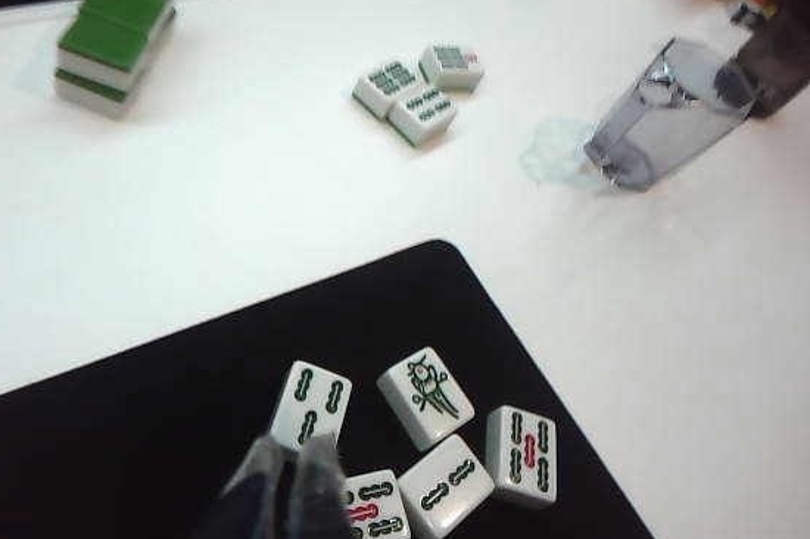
### What does the white mahjong tile seen at (429, 402) measure across? Tell me briefly.
Around 1.5 inches, I'd say.

### What's the distance to the white mahjong tile seen at (429, 402) from the camera position? Tell me briefly.
About 13.9 inches from the camera.

